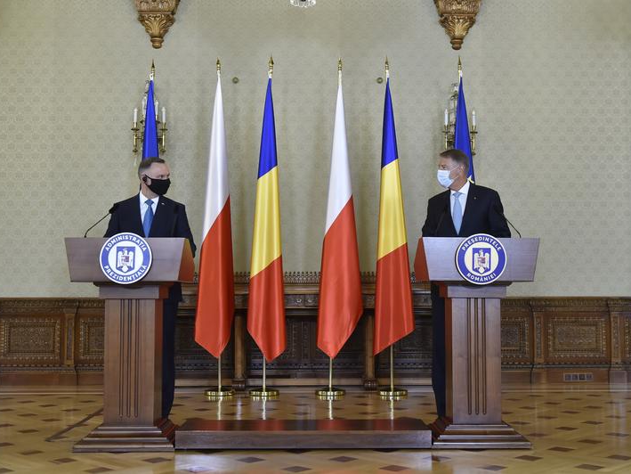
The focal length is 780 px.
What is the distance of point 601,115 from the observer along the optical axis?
8.31 meters

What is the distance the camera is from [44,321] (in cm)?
813

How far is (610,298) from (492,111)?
234 cm

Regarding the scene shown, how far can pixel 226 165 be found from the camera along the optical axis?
753 centimetres

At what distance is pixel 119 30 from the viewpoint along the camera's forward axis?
834 cm

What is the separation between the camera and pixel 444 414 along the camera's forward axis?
5005 mm

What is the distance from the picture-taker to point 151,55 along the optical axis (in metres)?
8.32

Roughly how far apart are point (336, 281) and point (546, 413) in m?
2.25

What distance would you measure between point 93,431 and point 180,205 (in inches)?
61.6

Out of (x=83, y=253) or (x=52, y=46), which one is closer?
(x=83, y=253)

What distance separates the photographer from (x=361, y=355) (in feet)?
26.6

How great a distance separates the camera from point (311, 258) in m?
8.18

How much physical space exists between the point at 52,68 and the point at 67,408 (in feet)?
12.3

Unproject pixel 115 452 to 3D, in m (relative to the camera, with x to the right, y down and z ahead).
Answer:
(-1.17, 1.26, 4.59)

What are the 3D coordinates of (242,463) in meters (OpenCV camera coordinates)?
(-0.40, 1.24, 4.28)

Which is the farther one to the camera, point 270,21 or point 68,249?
point 270,21

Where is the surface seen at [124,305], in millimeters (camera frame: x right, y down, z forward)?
(-1150, 410, 4702)

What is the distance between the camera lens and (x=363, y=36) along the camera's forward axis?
8.35 m

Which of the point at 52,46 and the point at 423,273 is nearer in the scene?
the point at 423,273

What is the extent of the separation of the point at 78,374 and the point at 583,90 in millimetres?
6116

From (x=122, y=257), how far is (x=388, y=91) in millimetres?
3875
